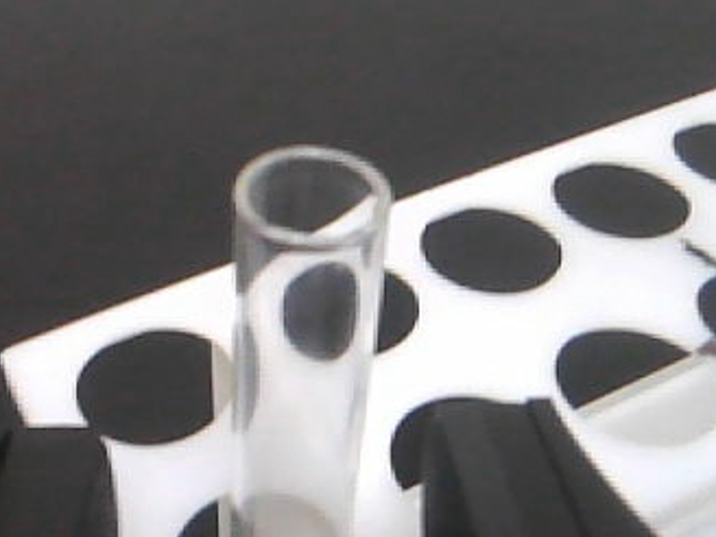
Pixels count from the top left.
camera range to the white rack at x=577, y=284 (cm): 17
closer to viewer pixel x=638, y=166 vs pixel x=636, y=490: pixel x=636, y=490
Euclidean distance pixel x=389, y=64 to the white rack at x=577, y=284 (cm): 25
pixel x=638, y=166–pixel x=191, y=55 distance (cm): 24
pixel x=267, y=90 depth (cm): 39
